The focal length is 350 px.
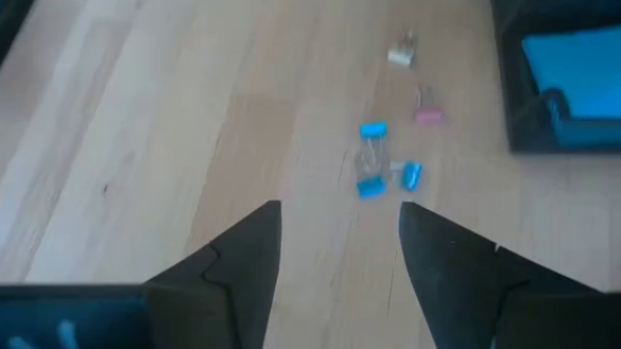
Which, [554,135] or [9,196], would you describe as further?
[9,196]

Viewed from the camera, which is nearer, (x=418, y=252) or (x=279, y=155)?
(x=418, y=252)

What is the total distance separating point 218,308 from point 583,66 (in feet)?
0.837

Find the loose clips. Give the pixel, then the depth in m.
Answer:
[371, 189], 0.205 m

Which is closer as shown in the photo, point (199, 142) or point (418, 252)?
point (418, 252)

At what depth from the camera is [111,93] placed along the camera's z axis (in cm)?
24.6

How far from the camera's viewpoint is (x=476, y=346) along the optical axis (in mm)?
69

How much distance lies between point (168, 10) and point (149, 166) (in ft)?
0.416

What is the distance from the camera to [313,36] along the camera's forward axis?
245mm

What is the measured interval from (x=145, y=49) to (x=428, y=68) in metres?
0.204

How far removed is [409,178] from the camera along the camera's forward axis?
20.5 cm

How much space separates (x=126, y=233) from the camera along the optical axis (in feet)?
0.706

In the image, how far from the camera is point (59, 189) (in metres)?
0.228

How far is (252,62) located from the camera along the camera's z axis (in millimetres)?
243

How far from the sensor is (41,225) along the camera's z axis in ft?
0.726

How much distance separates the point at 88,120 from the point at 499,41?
0.287 m

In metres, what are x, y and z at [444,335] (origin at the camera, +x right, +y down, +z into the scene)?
(0.031, 0.037, 0.081)

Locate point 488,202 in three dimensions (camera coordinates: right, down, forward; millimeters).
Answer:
(104, 16, 203)
